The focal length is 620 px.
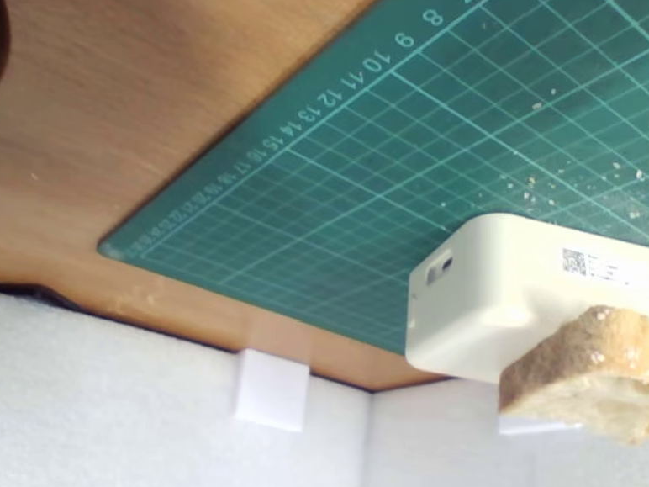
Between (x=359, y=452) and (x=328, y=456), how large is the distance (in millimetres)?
42

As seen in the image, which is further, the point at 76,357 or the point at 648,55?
the point at 76,357

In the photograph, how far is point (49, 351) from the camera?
518 mm

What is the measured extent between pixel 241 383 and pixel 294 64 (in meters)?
0.405

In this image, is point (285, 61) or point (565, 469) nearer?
point (285, 61)

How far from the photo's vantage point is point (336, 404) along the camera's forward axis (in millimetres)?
669

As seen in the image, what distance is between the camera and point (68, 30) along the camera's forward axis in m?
0.259

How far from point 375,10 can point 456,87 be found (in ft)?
0.159

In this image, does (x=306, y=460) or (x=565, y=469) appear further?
(x=306, y=460)

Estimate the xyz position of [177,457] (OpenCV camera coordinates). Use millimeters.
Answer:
(-129, 189, 554)

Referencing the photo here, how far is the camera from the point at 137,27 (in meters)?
0.252

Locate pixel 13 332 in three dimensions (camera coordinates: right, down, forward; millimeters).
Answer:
(-246, 71, 507)

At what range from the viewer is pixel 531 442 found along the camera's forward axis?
20.45 inches

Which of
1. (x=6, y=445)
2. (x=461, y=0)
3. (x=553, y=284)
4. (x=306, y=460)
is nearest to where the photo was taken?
(x=461, y=0)

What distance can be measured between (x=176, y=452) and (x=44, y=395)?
12.1cm

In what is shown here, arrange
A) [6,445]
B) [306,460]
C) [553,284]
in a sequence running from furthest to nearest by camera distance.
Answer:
[306,460]
[6,445]
[553,284]

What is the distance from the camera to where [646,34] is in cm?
21.8

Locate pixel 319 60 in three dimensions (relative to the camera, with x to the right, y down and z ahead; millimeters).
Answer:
(-2, -73, 252)

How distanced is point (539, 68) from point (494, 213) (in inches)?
4.28

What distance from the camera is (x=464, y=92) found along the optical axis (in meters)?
0.256

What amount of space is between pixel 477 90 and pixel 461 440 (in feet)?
1.362

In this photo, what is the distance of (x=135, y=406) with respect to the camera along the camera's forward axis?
1.789 ft

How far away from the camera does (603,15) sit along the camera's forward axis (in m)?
0.213
